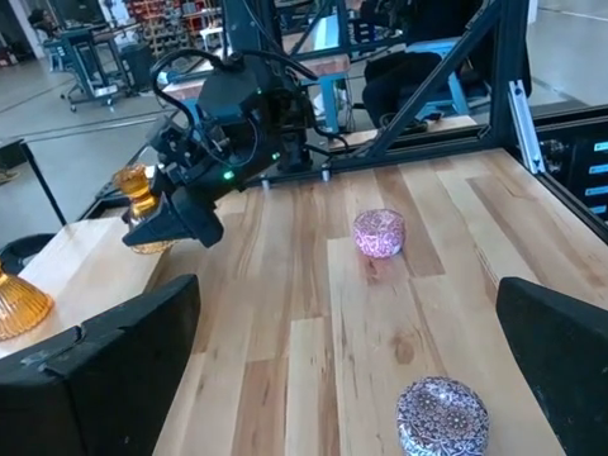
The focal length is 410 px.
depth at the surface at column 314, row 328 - 428 mm
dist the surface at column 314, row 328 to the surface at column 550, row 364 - 353 mm
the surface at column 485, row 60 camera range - 698 mm
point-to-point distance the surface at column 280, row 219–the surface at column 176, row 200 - 246 mm
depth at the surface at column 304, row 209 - 657 mm
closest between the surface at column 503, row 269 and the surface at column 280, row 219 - the surface at column 503, row 269
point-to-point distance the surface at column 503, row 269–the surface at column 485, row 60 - 423 mm
